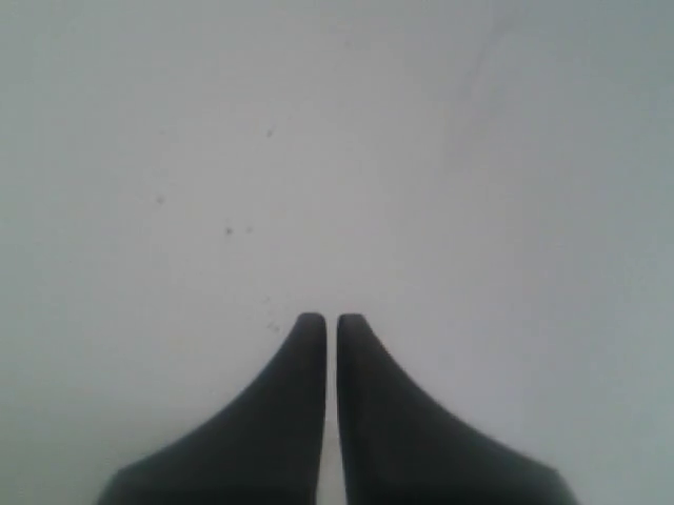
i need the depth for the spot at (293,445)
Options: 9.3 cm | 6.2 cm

6.2 cm

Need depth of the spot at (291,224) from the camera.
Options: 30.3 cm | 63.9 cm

30.3 cm

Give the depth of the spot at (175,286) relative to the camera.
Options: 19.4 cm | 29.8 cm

29.8 cm

